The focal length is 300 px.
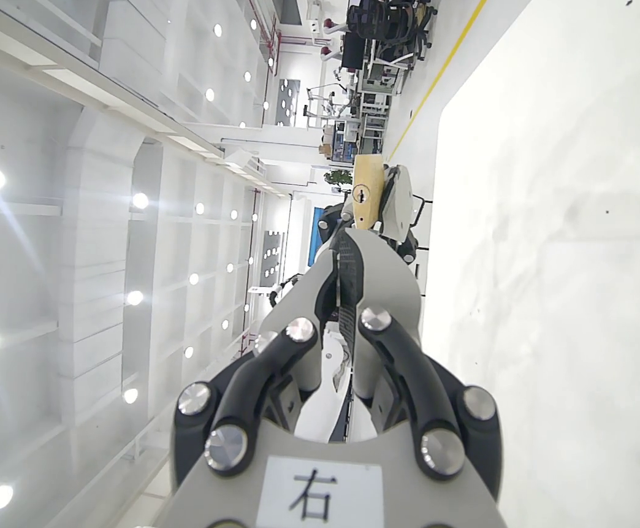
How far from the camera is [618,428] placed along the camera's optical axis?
16.5cm

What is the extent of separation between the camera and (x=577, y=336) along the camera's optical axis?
0.205 metres

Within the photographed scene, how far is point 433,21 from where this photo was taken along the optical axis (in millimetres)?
3367

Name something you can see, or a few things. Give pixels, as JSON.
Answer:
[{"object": "thin metal key", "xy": [333, 292]}]

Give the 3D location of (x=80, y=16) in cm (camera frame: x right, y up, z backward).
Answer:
(-271.7, 278.7, -291.7)

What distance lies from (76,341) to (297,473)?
441.5 cm

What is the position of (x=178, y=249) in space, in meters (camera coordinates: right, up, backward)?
(-2.365, 0.241, -4.911)

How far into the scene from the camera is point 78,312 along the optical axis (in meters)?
3.343

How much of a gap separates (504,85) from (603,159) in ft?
0.606

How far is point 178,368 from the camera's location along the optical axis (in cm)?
513.2

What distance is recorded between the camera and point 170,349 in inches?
192.28

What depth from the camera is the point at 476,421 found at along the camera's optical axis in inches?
2.72

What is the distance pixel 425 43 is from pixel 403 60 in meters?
0.766

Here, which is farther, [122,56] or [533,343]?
[122,56]

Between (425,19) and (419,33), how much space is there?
6.77 inches

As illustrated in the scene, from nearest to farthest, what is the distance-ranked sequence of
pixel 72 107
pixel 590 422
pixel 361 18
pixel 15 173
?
pixel 590 422
pixel 15 173
pixel 72 107
pixel 361 18

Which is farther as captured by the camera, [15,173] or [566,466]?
[15,173]

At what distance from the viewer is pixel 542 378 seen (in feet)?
0.786
